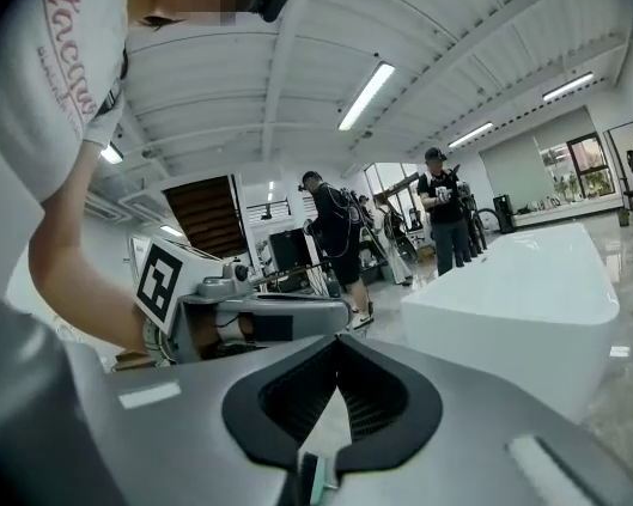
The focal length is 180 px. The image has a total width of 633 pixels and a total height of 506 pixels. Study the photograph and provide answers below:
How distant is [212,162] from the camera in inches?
103.21

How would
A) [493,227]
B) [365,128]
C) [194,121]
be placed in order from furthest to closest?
[493,227] → [365,128] → [194,121]

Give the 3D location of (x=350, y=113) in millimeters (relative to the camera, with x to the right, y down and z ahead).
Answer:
(376, -1789, 1934)

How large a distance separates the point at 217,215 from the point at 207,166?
4.049ft

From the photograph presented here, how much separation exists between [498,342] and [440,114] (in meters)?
4.01

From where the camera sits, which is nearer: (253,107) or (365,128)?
(253,107)

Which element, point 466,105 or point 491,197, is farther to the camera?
point 491,197

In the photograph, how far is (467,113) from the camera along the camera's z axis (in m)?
2.30

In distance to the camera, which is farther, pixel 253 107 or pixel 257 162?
pixel 257 162

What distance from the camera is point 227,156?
2.69 metres

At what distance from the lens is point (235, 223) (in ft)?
13.17

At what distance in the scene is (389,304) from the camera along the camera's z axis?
212.0 cm

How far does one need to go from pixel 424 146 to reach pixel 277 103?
3671 millimetres

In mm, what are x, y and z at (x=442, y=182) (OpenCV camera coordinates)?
(1220, -710, 1454)

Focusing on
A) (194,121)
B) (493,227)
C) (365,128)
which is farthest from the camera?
(493,227)

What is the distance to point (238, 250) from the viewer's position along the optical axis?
140.28 inches

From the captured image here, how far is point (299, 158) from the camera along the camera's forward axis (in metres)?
3.15

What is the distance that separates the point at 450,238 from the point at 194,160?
3.73 m

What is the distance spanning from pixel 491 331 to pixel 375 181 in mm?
4551

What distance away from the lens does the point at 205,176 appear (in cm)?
269.8

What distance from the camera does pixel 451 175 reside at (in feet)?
4.62

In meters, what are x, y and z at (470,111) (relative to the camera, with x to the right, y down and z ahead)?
(2.961, -2.879, 2.245)

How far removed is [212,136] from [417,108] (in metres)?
3.26
